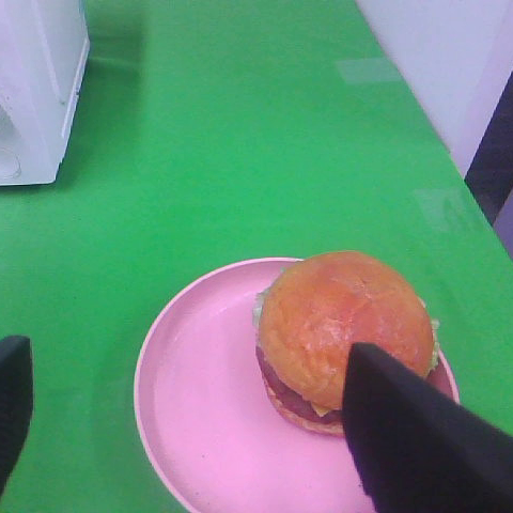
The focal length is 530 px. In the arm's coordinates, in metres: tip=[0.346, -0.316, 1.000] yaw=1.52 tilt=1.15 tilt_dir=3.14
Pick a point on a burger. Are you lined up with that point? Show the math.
Burger: at (343, 333)
Going straight down, the gripper lands: below the picture
Offset right in the picture ≈ 0.072 m
Offset up in the picture ≈ 0.106 m
Picture right, in the arm's axes = (cos(yaw), sin(yaw)) = (cos(1.52), sin(1.52)) = (0.051, 0.999)
Picture up, in the arm's axes = (-sin(yaw), cos(yaw)) = (-0.999, 0.051)
Move = offset right * picture right + offset up * picture up = 0.072 * (0.051, 0.999) + 0.106 * (-0.999, 0.051) = (-0.102, 0.077) m
Target = tip + move = (0.346, -0.316) + (-0.102, 0.077) = (0.244, -0.239) m
Length of the move = sqrt((-0.102)^2 + 0.077^2) = 0.128 m
Lined up (within 0.02 m)? 0.128 >= 0.02, so no
